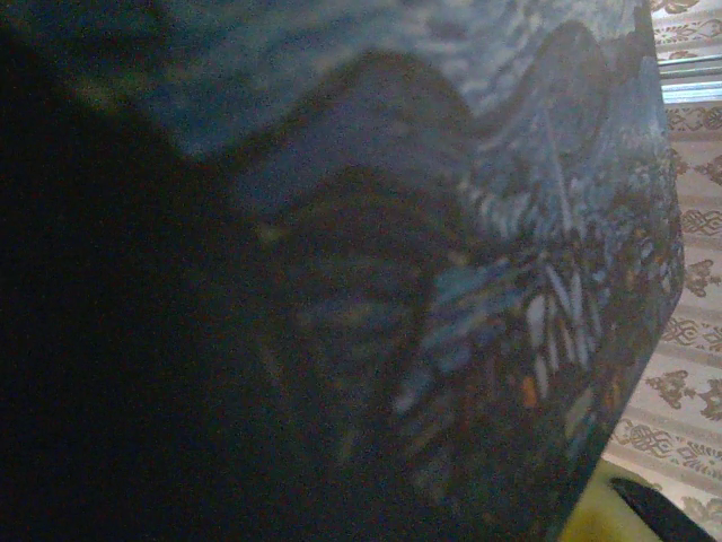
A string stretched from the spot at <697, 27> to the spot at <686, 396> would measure 17.3 in.
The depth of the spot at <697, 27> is 20.3 in.
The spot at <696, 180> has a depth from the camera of 22.3 in.
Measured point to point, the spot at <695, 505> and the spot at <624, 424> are 4.1 in apart.
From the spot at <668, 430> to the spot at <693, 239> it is 9.5 in.
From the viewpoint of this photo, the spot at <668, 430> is 20.9 in away.
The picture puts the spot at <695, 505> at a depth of 19.8 in.
